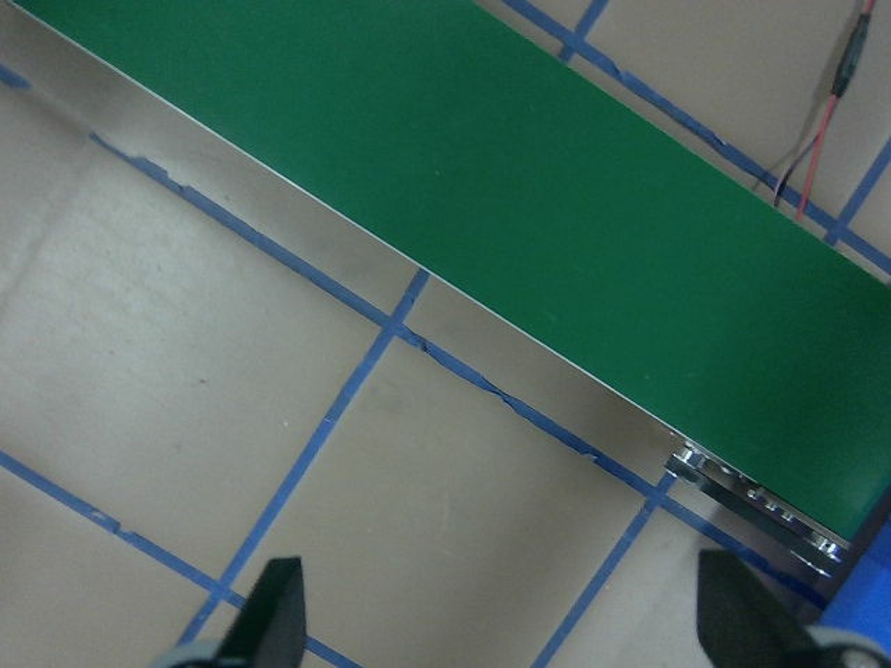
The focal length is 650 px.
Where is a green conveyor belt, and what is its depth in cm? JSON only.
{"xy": [419, 117], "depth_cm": 39.4}
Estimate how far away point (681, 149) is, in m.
0.400
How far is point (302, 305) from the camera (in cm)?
46.7
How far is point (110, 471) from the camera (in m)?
0.473
